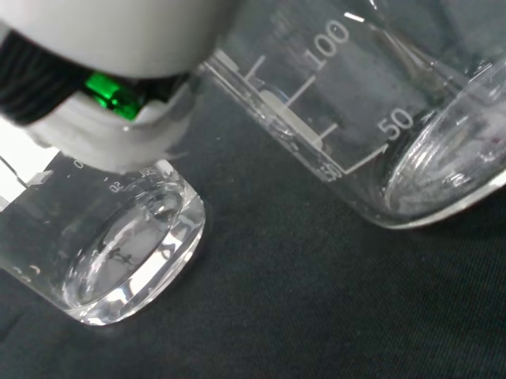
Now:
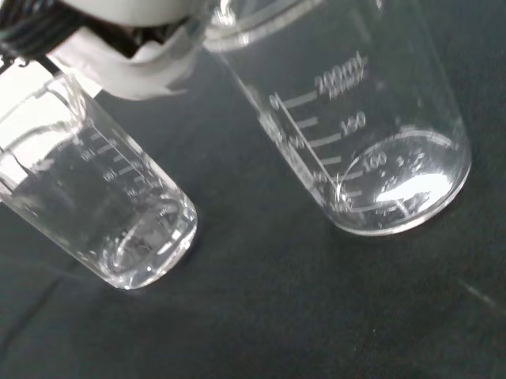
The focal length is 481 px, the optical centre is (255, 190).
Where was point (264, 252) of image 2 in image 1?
[306, 259]
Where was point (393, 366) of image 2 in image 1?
out of view
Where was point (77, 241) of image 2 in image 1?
[13, 248]
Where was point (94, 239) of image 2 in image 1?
[42, 246]
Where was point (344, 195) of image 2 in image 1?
moved
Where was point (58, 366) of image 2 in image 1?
out of view
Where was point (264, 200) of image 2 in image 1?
[303, 185]
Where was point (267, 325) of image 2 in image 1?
out of view
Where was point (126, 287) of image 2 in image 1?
[97, 322]
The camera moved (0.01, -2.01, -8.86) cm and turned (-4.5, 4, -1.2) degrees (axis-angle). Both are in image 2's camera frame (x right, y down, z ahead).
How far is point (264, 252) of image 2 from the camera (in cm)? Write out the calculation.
Match in image 1: (306, 259)
Lens distortion: small
Corrected for the turn = (306, 259) rotated by (4.5, -4, 1.2) degrees = (271, 221)
Disparity in y = 221 - 252 = -31 px
Pixels from centre = 221 - 190 = 31 px
Depth = (focal length · move down - pixels from centre · move ahead) / disparity = (481 · (-2.01) - 31 · (-8.86)) / (-31) = (-966.81 - (-274.66)) / (-31) = -692.15 / (-31) = 22.3 cm
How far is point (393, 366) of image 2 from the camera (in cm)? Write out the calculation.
Match in image 1: out of view, so can't triangulate
Depth by eye ≈ 15.5 cm
